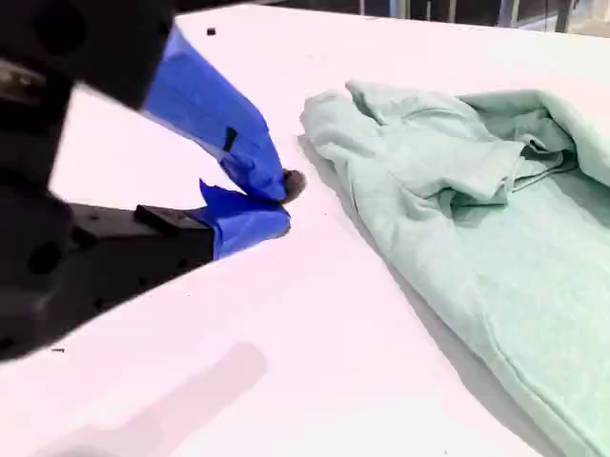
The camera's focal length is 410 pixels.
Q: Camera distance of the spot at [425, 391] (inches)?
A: 4.7 in.
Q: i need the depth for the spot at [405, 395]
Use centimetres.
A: 11.9 cm.
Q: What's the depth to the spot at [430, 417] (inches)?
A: 4.5 in.
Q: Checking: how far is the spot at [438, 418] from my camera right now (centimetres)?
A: 11.3 cm.
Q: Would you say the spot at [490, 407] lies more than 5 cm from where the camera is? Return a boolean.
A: True
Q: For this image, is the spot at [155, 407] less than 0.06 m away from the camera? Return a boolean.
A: False
